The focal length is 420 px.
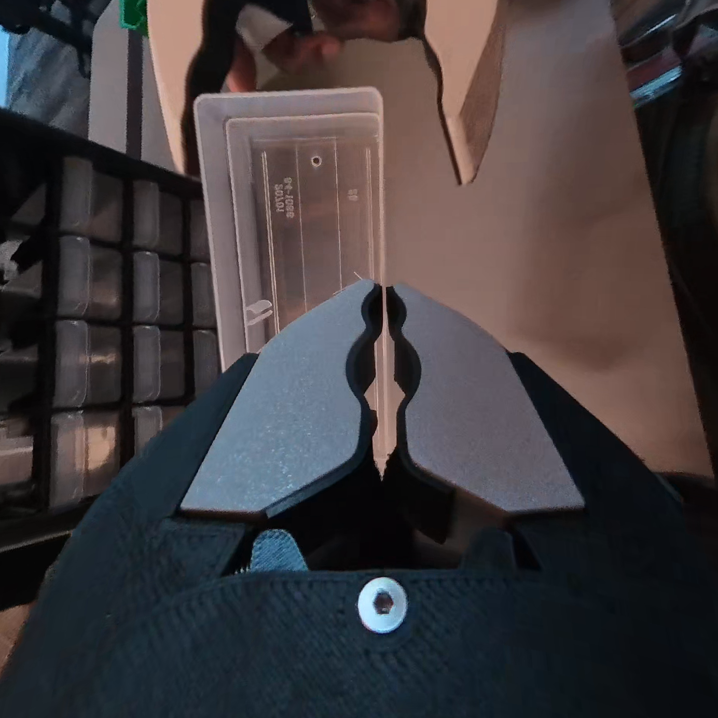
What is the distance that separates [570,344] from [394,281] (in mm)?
130

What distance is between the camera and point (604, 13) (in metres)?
0.21

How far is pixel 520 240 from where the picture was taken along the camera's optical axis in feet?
0.79

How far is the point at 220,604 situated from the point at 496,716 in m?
0.03

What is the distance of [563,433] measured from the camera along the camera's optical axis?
75 millimetres

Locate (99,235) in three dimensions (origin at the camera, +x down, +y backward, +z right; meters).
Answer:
(-0.093, -0.314, -0.189)

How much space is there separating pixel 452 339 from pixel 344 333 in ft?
0.09

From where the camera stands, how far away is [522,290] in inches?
9.49

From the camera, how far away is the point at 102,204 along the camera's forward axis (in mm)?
318

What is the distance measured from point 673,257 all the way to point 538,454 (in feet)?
0.90

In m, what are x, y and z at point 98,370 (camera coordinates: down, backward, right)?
(0.005, -0.304, -0.177)

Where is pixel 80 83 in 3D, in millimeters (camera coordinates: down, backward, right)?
(-1926, -2845, -1909)

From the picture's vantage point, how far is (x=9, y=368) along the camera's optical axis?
10.96 inches

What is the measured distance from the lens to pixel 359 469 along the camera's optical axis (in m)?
0.07

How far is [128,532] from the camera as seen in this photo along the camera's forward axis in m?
0.07

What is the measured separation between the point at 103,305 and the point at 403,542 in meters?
0.27

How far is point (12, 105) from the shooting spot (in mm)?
3950
